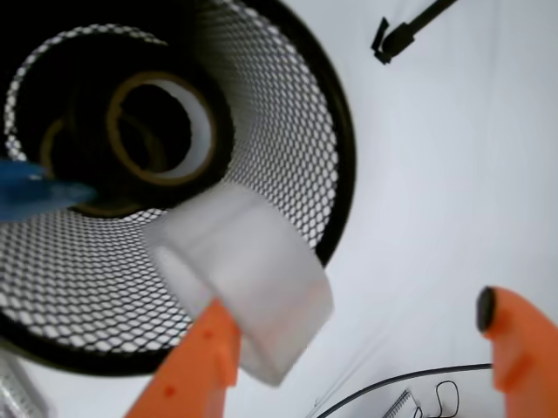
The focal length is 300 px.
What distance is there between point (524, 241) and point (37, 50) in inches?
19.73

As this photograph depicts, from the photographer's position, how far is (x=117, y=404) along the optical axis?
199 millimetres

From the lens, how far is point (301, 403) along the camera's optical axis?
0.35 meters

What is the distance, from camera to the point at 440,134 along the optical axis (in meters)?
0.30

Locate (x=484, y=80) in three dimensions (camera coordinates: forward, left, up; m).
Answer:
(0.310, -0.204, 0.140)

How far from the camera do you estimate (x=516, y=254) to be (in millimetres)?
409

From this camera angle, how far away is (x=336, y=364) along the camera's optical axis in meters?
0.36

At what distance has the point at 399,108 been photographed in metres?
0.25

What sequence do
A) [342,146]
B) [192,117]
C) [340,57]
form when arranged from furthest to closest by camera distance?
[340,57] > [192,117] > [342,146]

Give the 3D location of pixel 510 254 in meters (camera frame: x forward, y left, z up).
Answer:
(0.416, -0.309, -0.057)

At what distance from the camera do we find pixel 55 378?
6.56 inches

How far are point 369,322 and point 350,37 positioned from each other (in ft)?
1.03

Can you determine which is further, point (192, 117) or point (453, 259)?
point (453, 259)

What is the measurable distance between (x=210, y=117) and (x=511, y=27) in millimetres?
321

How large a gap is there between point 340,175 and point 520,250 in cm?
43.1

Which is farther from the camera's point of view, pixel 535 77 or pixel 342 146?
pixel 535 77

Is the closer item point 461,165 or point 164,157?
point 164,157

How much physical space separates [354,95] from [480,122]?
0.696 feet

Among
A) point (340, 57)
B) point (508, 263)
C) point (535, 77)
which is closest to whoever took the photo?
point (340, 57)

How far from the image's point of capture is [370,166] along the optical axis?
0.849 ft

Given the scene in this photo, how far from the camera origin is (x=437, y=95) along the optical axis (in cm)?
27.5

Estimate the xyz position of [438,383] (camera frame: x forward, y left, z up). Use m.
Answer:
(0.707, -0.354, -0.403)

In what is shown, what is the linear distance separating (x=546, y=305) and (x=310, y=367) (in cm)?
34.6
